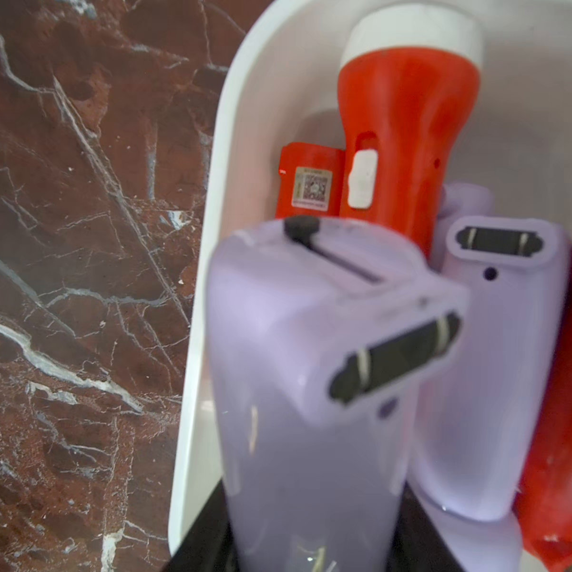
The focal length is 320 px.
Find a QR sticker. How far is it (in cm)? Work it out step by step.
Position in the image: (311, 179)
Endpoints: (294, 186), (330, 191)
Span in the image = √((330 - 294)² + (191 - 186)²) = 36 px
Actual span ≈ 1.5 cm
Distance = focal length × actual span / span in the image = 320 × 1.5 / 36 = 13.3 cm
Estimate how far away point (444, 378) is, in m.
0.104
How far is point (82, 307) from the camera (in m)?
0.195
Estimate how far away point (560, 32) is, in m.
0.093
